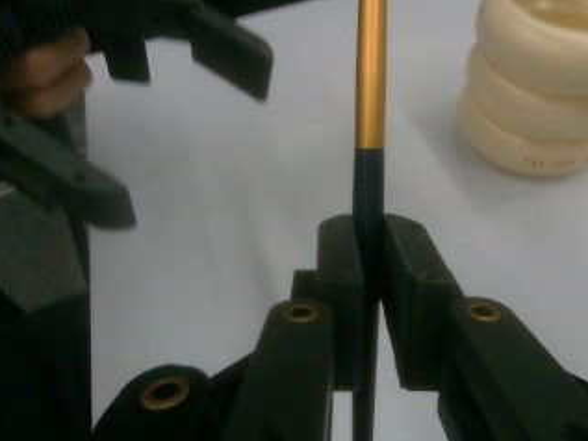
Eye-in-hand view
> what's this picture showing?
A dark gripper holds a thin gold and dark blue stick, possibly a paintbrush, over a white surface.
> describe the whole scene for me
Black jaws in the foreground are closed around a slim gold and dark blue stick above a white surface. A cream container with stacked rounded rings stands at the upper right. On the left there's another dark gripper with open jaws, along with part of a hand and some grey and black fabric.
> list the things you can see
A thin gold and dark blue stick, black gripper jaws, a cream ringed container, a second dark gripper, part of a hand, some grey and black fabric, and a white surface.
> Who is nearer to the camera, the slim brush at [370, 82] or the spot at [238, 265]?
the slim brush at [370, 82]
